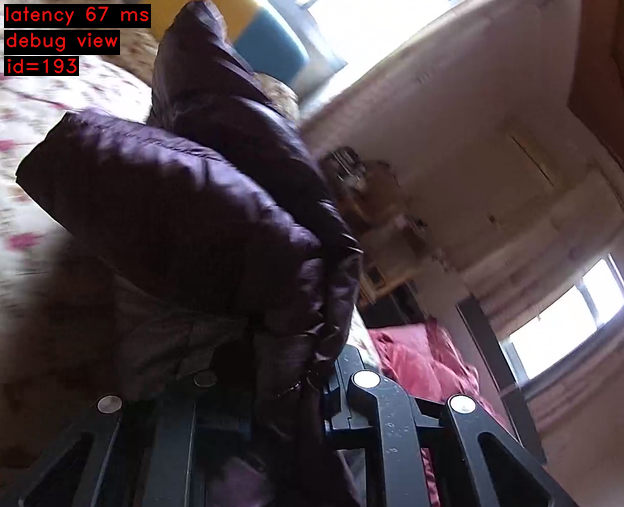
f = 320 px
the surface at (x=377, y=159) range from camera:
2.4 m
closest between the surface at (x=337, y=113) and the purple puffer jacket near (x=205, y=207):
the purple puffer jacket near (x=205, y=207)
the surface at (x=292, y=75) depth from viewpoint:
1.2 m
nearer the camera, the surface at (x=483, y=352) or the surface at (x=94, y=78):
the surface at (x=94, y=78)
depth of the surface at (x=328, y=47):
1.5 m
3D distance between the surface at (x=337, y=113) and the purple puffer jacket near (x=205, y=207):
1.7 m
